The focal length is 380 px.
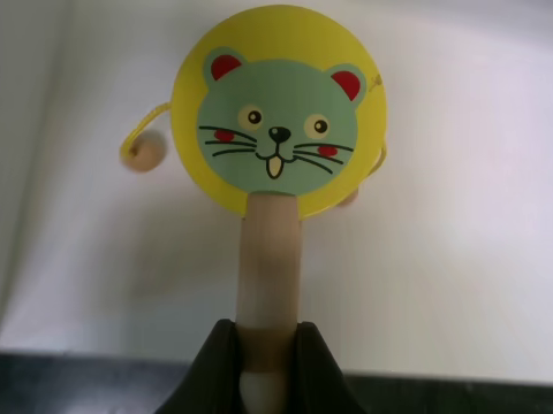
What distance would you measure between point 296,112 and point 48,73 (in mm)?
82

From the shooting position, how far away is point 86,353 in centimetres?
10.6

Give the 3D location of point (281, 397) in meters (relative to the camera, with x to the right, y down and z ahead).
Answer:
(0.001, 0.041, 0.080)

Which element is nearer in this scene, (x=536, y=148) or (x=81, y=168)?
(x=81, y=168)

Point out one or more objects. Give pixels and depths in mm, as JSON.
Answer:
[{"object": "lion rattle", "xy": [278, 108], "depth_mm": 88}]

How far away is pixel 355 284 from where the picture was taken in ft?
0.42

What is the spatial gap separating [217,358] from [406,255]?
0.271 ft

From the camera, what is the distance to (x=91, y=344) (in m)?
0.11

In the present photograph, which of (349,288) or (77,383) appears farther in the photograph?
(349,288)

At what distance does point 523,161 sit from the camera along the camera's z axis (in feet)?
0.50

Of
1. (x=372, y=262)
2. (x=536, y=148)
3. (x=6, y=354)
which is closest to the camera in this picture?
(x=6, y=354)

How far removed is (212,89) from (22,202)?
0.224 feet

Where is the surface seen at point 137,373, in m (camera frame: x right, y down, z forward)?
(-0.041, 0.050, 0.110)

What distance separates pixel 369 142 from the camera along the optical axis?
0.302ft

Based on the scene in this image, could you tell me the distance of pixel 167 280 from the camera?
114 mm

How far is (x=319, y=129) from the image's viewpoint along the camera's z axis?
9.0 cm

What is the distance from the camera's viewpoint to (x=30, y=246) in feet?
0.35

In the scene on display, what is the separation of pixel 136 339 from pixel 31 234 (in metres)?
0.04
